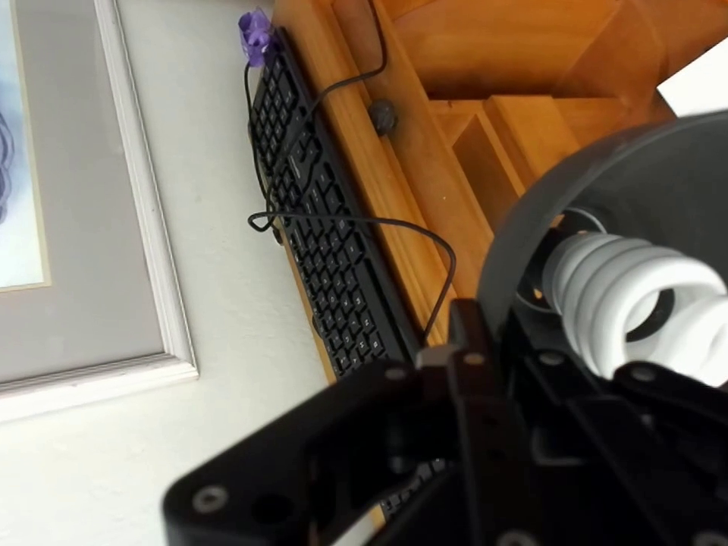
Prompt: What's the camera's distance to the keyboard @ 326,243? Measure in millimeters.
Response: 470

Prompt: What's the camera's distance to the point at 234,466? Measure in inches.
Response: 3.6

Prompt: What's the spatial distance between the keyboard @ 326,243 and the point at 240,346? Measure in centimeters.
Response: 19.8

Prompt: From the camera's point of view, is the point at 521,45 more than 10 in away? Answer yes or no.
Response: yes

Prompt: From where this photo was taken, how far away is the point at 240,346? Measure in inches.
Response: 23.8

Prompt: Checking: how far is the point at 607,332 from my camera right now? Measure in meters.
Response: 0.171

